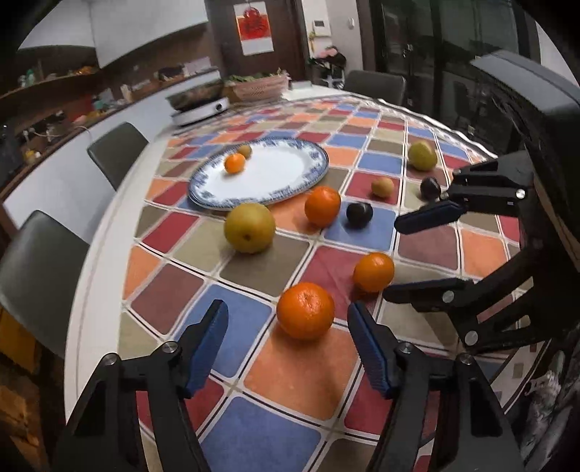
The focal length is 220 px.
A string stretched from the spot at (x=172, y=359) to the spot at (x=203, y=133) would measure 668 mm.
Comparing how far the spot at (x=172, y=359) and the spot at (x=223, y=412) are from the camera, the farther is the spot at (x=223, y=412).
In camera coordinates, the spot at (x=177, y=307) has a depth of 185 mm.
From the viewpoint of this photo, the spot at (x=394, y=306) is 160 mm away.
